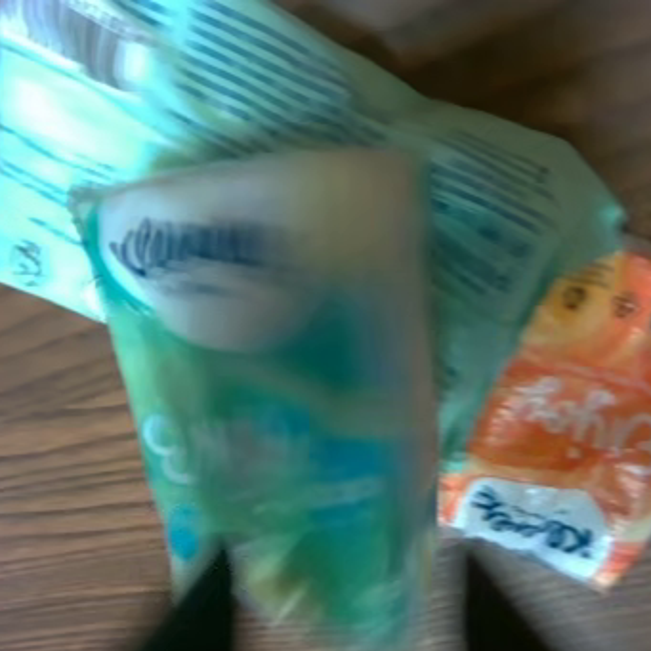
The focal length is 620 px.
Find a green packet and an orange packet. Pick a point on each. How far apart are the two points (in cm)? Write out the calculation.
Green packet: at (258, 254), depth ~ 8.2 cm
Orange packet: at (627, 378), depth ~ 11.7 cm
Gap in the image plane ~ 6.6 cm
Depth gap = 11.7 - 8.2 = 3.5 cm
Total distance = sqrt(gap in the image plane**2 + depth gap**2) = sqrt(6.6**2 + 3.5**2) = 7.5 cm
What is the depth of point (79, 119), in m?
0.112
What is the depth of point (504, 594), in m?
0.073
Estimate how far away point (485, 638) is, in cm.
7.0
